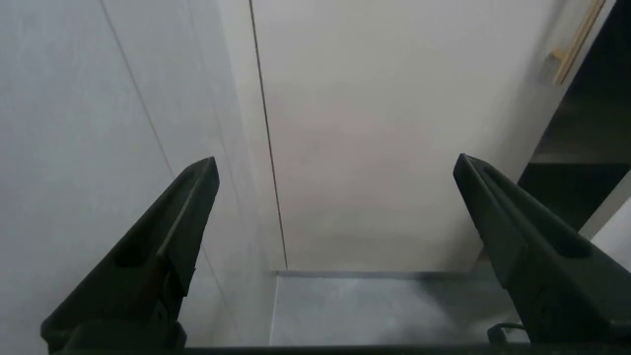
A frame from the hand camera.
- Estimate the camera's range to point column 355, row 293.
a: 706 mm
b: 1443 mm
- a
- Is point column 406, row 310 less than 1500 mm out from the lens?
a: Yes
b: No
- a
- Next: point column 333, row 339 or point column 278, row 112, which is closer to the camera?
a: point column 278, row 112
b: point column 333, row 339
- a
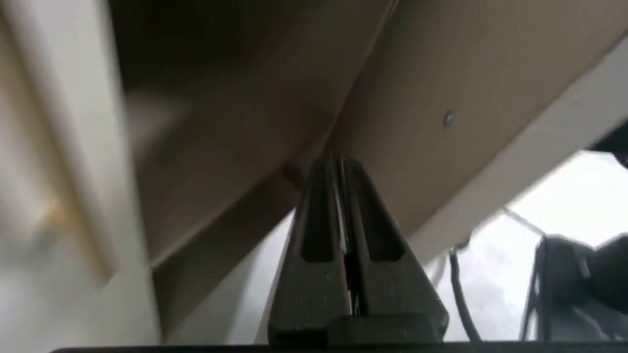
- Estimate the camera's range to point column 272, row 252.
a: 755 mm
b: 1372 mm
- a
- Is point column 212, row 327 less than 900 mm out from the lens?
a: Yes
b: No
- a
